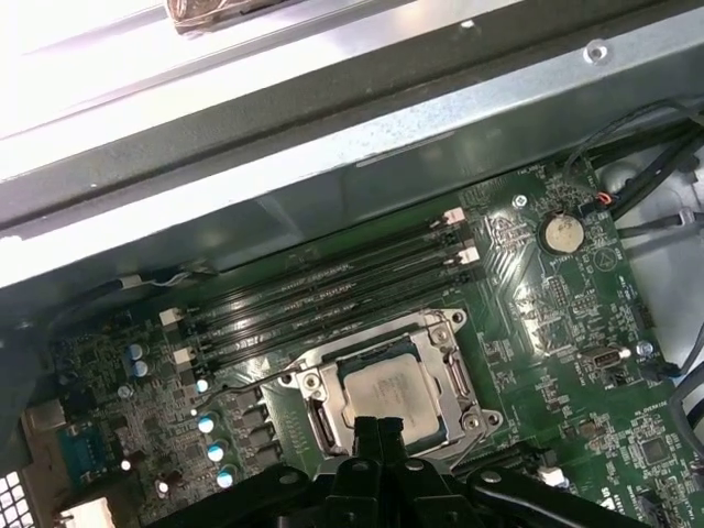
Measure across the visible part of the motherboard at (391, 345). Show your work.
True span ≈ 31.6 cm
Endpoints: (56, 344), (658, 346)
Span in the image = √((658 - 56)² + (346 - 344)²) = 602 px
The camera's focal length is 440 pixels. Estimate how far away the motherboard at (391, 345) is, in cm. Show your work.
Distance = focal length × true span / span in the image = 440 × 31.6 / 602 = 23.1 cm
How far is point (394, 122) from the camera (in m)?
0.081
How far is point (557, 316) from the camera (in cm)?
22.8
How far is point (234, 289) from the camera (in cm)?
22.7
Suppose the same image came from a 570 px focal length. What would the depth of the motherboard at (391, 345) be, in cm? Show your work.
Distance = focal length × true span / span in the image = 570 × 31.6 / 602 = 29.9 cm
